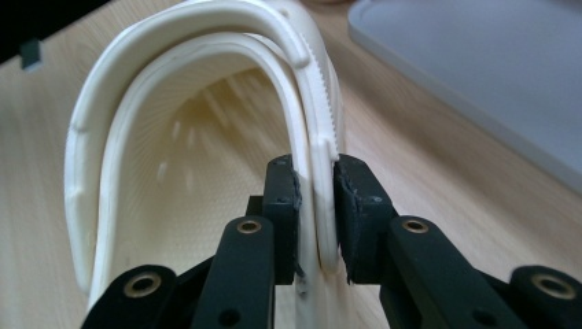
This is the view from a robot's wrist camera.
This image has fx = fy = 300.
the point at (137, 119) range from camera (centimetres):
10.7
the point at (26, 18) depth estimate (centimetres):
33.5
distance camera to the point at (557, 156) (centimetres):
15.1
the point at (41, 213) camera range (centimetres):
21.5
the point at (438, 276) camera distance (centimetres):
5.5
the point at (394, 44) z distance from camera (centimetres):
21.1
